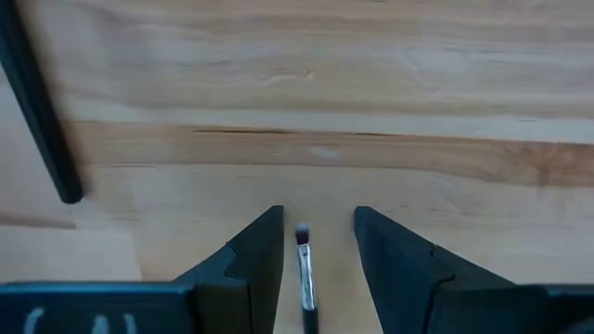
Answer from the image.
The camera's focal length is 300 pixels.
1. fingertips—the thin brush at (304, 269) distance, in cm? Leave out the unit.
2.3
